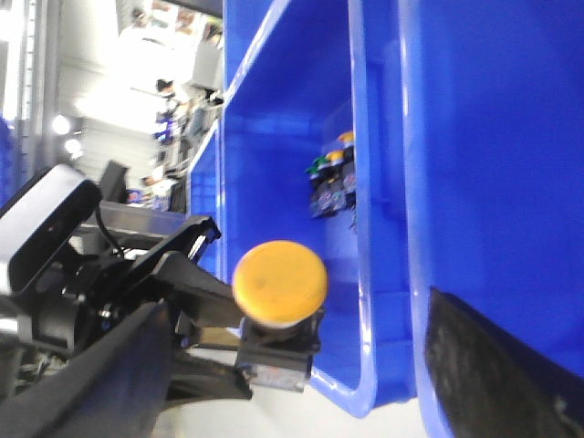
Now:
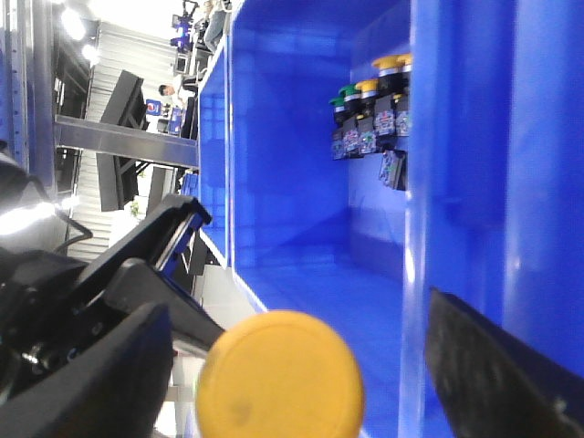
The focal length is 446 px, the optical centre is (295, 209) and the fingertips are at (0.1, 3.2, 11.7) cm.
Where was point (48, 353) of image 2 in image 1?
[117, 307]
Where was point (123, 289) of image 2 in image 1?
[166, 268]
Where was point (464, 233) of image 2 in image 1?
[395, 224]
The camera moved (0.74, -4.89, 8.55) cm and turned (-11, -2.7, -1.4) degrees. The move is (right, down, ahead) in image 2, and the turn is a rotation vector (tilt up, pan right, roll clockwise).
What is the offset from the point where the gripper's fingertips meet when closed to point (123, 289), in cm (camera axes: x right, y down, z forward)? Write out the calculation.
In image 1: (166, 268)
Lens distortion: small
Without the rotation = (166, 268) rotated by (11, 2.7, 1.4) degrees = (189, 179)
Shift in y = 179 - 289 = -110 px
Pixels from centre = 179 - 209 = -30 px
Depth = (focal length × move down - pixels from centre × move ahead) / shift = (446 × (-4.89) - (-30) × 8.55) / (-110) = (-2180.94 - (-256.5)) / (-110) = -1924.44 / (-110) = 17.5 cm
Right of the camera = (x - centre x) × depth / focal length = (123 - 295) × 17.5 / 446 = -6.7 cm
Down from the camera = (y - centre y) × depth / focal length = (289 - 209) × 17.5 / 446 = 3.1 cm
Offset = (right, down, depth) - fingertips = (-6.7, 3.1, 17.5) - (0.1, 3.2, 11.7) = (-6.8, -0.1, 5.8) cm
Between the fingers? no
